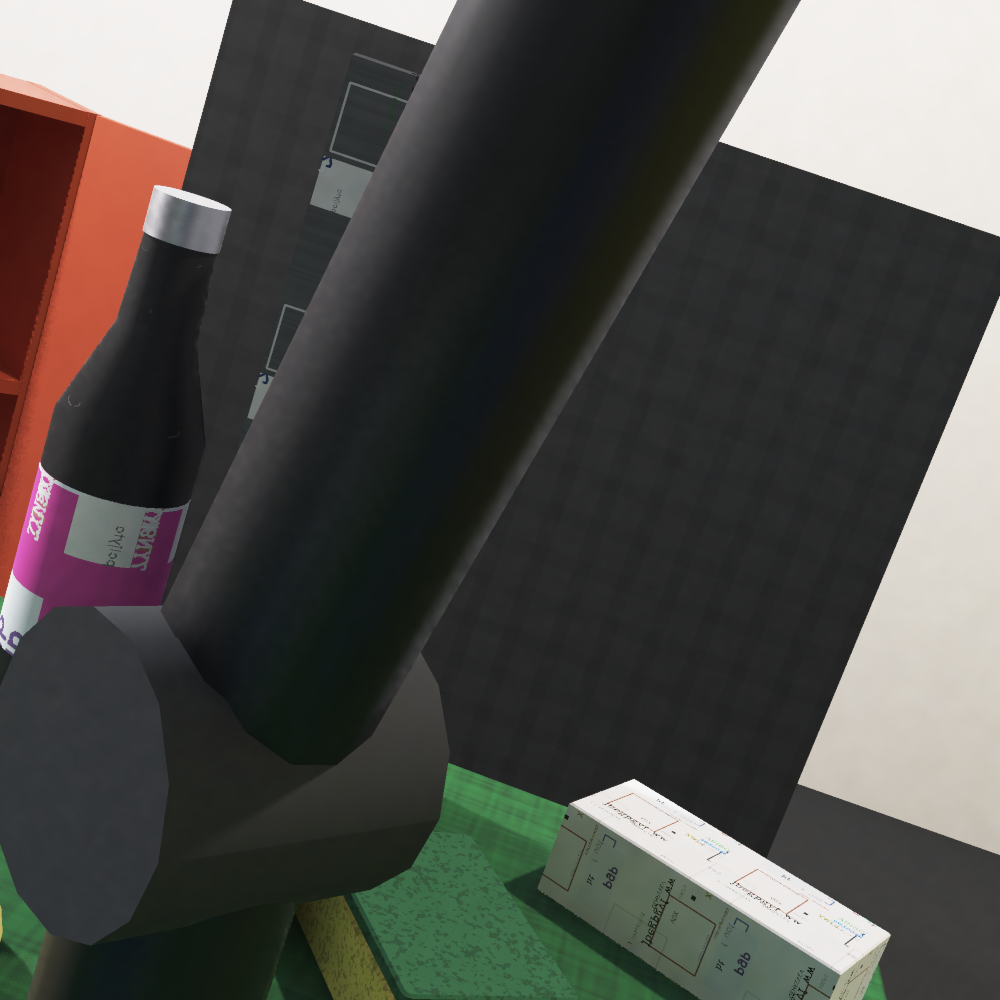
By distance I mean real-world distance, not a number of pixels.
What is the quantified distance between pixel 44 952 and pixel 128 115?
2.675 meters

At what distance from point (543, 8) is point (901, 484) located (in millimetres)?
784

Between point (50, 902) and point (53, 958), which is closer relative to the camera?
point (50, 902)

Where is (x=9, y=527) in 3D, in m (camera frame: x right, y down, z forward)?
(-0.552, 0.031, 1.647)

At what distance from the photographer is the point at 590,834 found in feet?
1.985

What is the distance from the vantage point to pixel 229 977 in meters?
0.338

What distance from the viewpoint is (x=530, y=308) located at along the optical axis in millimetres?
271

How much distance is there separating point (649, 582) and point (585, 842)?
16.97 inches

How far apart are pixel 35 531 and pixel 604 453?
509 mm

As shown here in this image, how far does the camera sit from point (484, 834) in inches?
25.72

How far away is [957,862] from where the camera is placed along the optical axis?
2846 millimetres

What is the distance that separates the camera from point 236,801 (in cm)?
30.7

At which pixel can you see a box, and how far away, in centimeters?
(704, 904), 57.6 centimeters

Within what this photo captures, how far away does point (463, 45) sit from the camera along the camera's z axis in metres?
0.262

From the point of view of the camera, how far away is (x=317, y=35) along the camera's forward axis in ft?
3.209

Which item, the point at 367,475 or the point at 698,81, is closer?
the point at 698,81

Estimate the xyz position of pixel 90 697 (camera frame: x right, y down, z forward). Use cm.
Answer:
(-8.8, 4.2, 31.5)

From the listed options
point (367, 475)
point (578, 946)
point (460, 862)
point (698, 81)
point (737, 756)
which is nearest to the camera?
point (698, 81)
